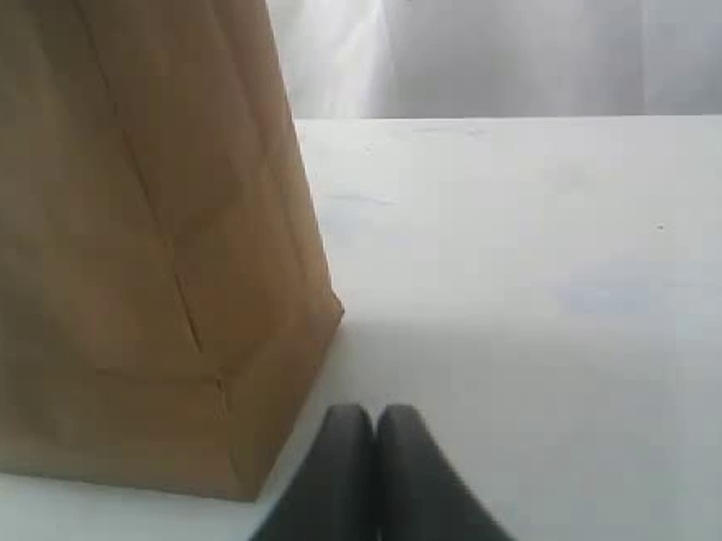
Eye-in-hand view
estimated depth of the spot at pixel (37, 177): 27.6 cm
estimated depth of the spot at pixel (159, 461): 34.8 cm
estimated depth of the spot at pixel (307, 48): 82.4 cm
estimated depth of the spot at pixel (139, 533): 34.2 cm
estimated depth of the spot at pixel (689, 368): 40.1 cm
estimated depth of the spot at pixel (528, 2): 71.4 cm
